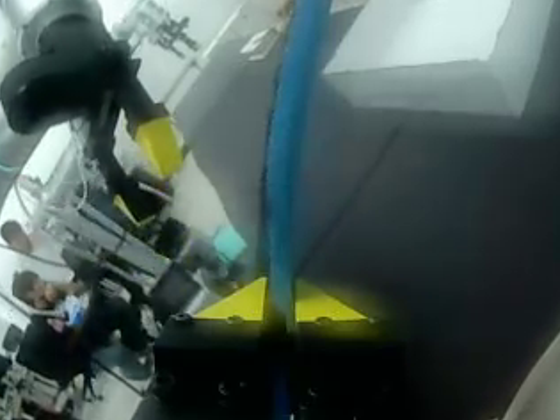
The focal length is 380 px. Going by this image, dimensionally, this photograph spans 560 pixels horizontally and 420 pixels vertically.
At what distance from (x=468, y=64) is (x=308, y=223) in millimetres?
380

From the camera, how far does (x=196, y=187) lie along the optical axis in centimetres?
397.8

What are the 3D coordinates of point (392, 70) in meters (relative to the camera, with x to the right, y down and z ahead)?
(0.162, -0.197, 0.497)

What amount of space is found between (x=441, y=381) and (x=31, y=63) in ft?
1.567

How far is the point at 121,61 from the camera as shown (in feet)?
0.823

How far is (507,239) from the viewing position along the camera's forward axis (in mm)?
347

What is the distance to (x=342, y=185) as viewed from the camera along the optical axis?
632 mm

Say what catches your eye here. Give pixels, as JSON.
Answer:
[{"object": "insole", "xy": [301, 66]}]

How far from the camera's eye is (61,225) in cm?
171.2

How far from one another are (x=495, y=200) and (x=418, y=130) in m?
0.197

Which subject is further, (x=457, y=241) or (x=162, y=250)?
(x=162, y=250)

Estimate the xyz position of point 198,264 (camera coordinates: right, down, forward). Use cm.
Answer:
(-48.6, 33.3, 221.1)

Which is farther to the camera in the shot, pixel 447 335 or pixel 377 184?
pixel 377 184

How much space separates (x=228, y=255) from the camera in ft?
7.403

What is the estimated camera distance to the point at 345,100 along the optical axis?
752 mm

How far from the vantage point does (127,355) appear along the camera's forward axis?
90.68 inches

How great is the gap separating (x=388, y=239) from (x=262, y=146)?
567 mm

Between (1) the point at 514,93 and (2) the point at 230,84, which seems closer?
(1) the point at 514,93
